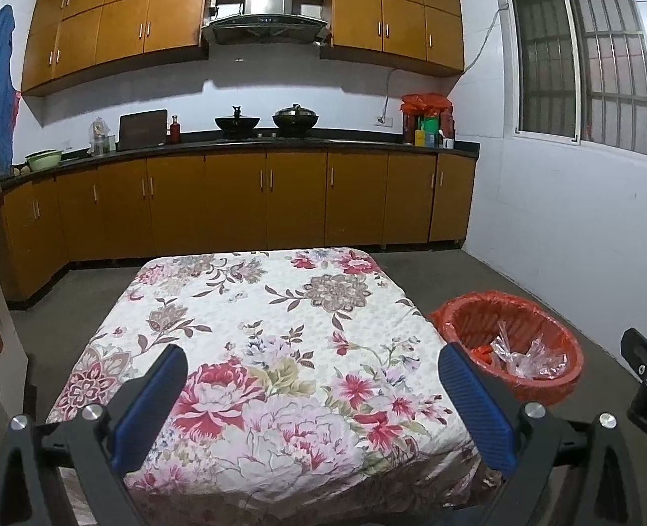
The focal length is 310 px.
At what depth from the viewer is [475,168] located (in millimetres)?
2079

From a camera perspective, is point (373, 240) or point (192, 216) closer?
point (192, 216)

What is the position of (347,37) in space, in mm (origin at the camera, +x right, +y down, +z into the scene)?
(179, -1572, 1704)

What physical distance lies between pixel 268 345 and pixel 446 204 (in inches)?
81.21

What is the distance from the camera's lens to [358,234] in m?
2.079

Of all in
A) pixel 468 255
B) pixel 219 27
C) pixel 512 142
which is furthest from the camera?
pixel 468 255

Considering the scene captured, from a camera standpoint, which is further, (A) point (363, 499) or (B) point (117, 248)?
(B) point (117, 248)

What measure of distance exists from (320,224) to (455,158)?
112.0 centimetres

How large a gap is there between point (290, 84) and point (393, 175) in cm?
108.8

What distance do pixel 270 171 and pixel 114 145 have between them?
1.353m

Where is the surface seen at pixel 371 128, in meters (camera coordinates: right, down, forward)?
(0.403, -1.118, 2.356)

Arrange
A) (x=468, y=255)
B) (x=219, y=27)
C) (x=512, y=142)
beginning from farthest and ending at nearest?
(x=468, y=255)
(x=512, y=142)
(x=219, y=27)

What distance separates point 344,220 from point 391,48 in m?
1.353

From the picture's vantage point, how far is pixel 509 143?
1686mm

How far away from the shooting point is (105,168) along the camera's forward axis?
1.513 meters

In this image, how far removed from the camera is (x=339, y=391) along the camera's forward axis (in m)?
0.340

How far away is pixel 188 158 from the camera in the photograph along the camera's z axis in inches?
64.78

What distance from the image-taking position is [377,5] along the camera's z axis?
162.5 centimetres

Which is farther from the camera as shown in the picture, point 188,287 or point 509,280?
point 509,280

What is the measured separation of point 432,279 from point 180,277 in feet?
5.100

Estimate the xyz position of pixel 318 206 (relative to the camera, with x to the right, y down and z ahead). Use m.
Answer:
(-0.034, -0.364, 1.940)

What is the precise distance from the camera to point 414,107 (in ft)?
7.202

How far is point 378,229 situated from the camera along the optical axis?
82.54 inches
